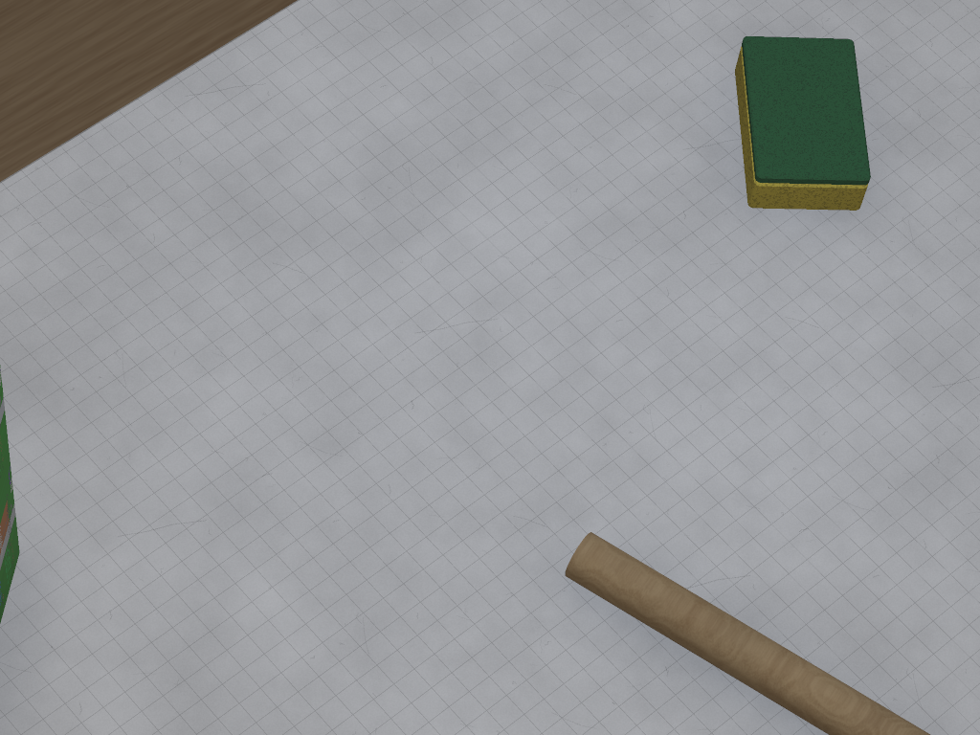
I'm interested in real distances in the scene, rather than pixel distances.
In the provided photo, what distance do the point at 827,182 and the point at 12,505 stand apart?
46.6 cm

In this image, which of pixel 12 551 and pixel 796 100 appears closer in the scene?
pixel 12 551

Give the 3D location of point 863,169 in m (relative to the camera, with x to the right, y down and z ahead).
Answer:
(0.198, -0.105, 1.544)

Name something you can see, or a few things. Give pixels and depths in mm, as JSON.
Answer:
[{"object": "sponge", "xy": [801, 123], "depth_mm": 1556}]

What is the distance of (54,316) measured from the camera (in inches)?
58.58

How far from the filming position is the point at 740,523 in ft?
4.790

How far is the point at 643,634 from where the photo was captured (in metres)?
1.423

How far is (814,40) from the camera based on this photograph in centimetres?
158.7

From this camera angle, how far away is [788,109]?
5.120 feet

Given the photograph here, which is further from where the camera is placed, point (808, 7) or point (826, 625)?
point (808, 7)

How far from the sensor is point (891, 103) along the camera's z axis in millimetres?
1607

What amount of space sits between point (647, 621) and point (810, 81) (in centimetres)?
33.4

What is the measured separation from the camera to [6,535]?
4.479 feet

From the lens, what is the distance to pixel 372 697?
1.393m

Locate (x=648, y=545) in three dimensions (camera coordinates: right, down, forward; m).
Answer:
(0.079, 0.089, 1.449)

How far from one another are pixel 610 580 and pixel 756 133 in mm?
279

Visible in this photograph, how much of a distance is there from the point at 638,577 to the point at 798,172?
0.258m
